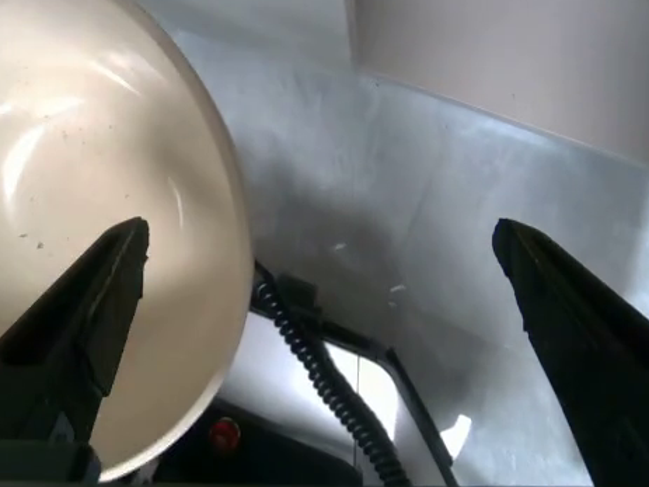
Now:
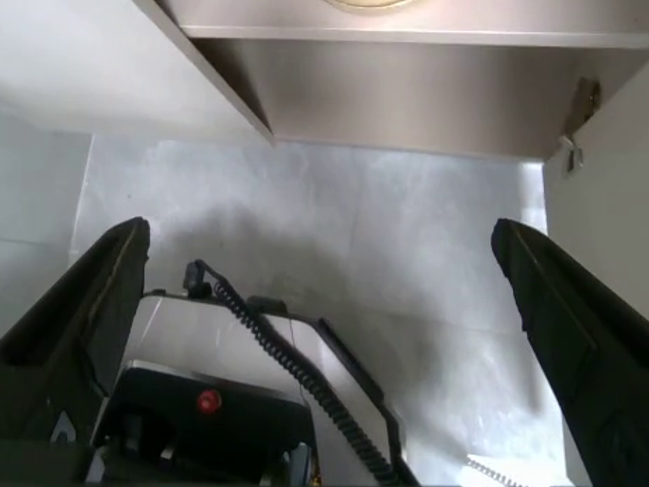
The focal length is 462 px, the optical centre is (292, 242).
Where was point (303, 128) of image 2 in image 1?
[400, 64]
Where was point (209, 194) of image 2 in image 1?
[236, 119]
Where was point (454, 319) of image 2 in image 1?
[516, 343]
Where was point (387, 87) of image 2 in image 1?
[538, 32]
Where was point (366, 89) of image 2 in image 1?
[506, 27]
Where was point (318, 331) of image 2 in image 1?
[387, 368]
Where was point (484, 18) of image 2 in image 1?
out of view
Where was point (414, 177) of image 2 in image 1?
[515, 159]
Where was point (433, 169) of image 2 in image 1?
[541, 153]
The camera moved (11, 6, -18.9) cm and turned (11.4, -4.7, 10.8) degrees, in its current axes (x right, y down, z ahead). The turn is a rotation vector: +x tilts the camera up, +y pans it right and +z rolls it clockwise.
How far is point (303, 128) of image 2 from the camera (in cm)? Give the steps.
Same point in image 1: (400, 64)
Lens distortion: small
With the camera's turn undone = (400, 64) rotated by (-11.4, 4.7, -10.8) degrees = (407, 141)
Parallax in x = 407 - 303 = 104 px
Pixels from centre = 407 - 292 = 115 px
Depth = (focal length · move right - pixels from centre · move ahead) / parallax = (462 · 11 - 115 · (-18.9)) / 104 = (5082 - (-2173.5)) / 104 = 7255.5 / 104 = 69.8 cm
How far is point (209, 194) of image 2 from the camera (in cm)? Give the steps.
Same point in image 1: (236, 119)
Lens distortion: small
With the camera's turn undone = (236, 119) rotated by (-11.4, 4.7, -10.8) degrees = (262, 222)
Parallax in x = 262 - 209 = 53 px
Pixels from centre = 262 - 292 = -30 px
Depth = (focal length · move right - pixels from centre · move ahead) / parallax = (462 · 11 - (-30) · (-18.9)) / 53 = (5082 - 567) / 53 = 4515 / 53 = 85.2 cm
